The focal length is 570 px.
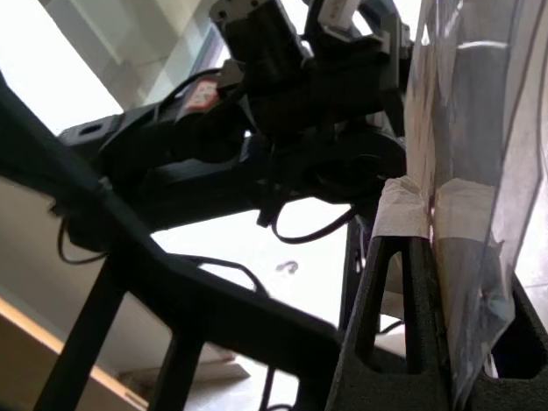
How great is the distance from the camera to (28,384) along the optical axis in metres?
1.311

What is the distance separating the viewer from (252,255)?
193.1 cm

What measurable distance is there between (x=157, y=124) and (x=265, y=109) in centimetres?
9.7

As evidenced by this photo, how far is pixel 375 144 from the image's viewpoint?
0.461 m

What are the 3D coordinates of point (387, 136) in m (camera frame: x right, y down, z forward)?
(0.093, -0.056, 0.458)

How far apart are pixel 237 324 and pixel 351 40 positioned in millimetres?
259

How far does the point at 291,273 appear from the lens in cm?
180.5

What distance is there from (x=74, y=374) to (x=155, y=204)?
363mm

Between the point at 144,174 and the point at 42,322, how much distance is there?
3.060 feet

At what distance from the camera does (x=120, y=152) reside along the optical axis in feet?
1.733

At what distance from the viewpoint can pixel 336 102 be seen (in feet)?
1.478

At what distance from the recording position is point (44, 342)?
4.200 ft

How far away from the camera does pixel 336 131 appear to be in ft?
1.547

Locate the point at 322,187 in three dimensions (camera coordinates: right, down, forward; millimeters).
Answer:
(44, -15, 496)

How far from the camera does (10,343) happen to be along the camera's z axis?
1260 mm

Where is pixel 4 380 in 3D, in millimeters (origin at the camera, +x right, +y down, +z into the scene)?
(-547, 366, 1298)
